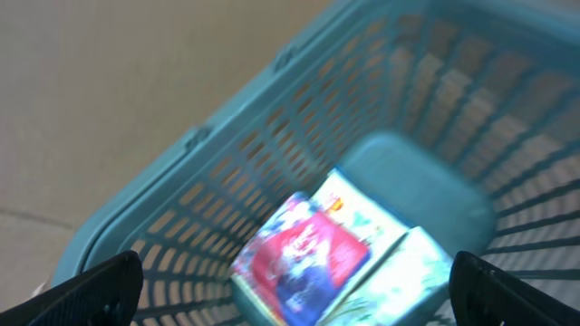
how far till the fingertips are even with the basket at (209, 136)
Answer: 166mm
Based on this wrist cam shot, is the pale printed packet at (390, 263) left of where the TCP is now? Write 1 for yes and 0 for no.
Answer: 0
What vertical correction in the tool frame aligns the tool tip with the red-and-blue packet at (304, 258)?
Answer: 178mm down
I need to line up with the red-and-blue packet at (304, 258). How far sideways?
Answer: 15mm right
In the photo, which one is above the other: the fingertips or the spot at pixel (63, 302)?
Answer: The fingertips
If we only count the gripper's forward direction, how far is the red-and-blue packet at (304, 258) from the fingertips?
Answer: 189mm
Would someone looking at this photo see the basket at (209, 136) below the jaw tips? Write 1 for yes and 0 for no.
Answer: 0
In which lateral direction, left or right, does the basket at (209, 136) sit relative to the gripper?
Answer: Left
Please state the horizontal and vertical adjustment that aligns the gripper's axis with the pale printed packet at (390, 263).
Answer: 131mm right, 218mm down
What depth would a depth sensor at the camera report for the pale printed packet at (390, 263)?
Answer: 388mm
